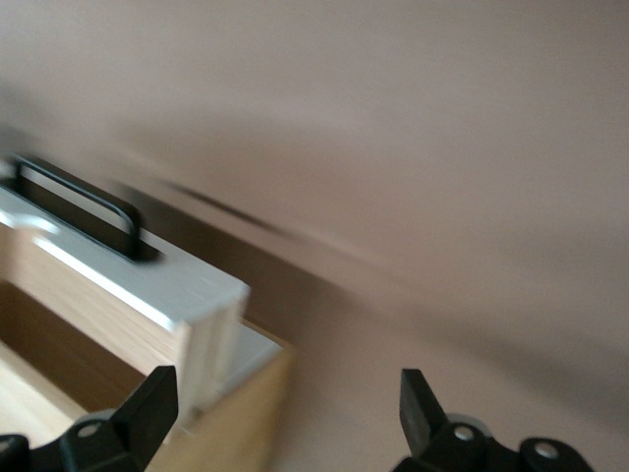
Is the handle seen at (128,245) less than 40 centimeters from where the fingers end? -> Yes.
